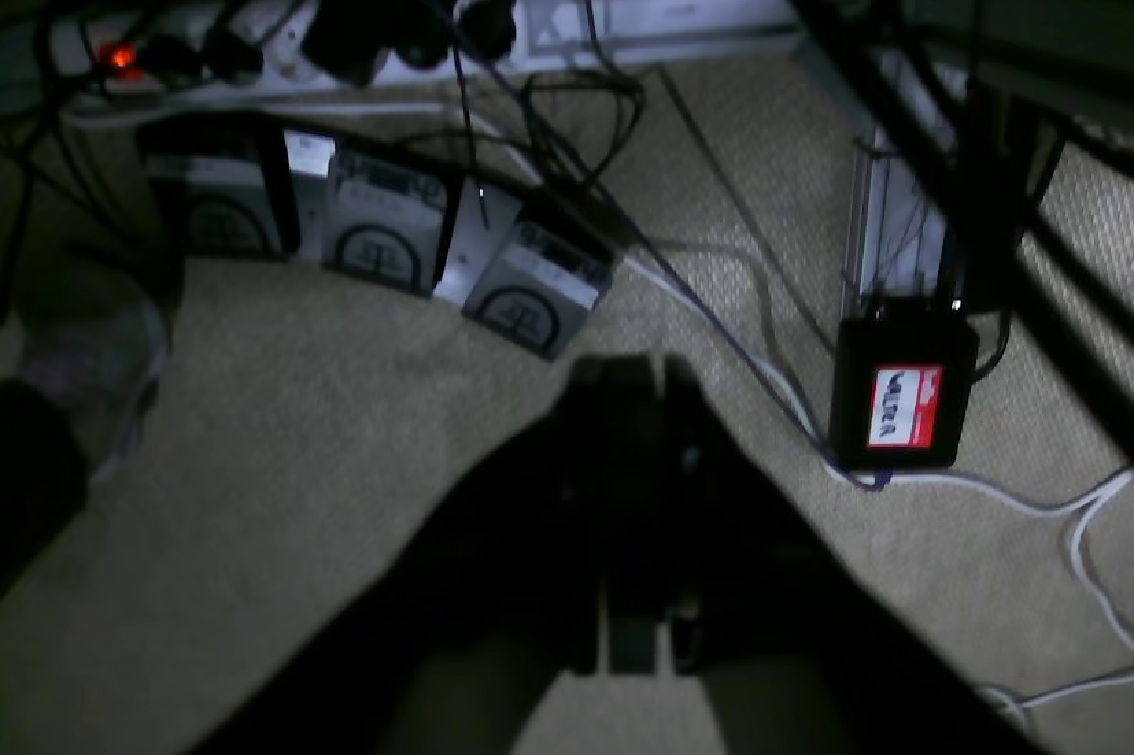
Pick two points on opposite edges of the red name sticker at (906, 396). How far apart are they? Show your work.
Physical size ~ 6.7 cm
Endpoints: (900, 446), (910, 366)
Size in the image = sqrt((910 - 900)**2 + (446 - 366)**2) = 81 px
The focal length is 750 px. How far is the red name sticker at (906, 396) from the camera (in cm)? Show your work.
Distance from the camera = focal length * physical size / size in the image = 750 * 6.7 / 81 = 62.0 cm
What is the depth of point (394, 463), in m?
0.722
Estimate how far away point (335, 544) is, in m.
0.777
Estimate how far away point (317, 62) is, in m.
0.440
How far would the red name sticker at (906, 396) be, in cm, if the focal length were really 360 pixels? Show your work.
Distance from the camera = focal length * physical size / size in the image = 360 * 6.7 / 81 = 29.8 cm
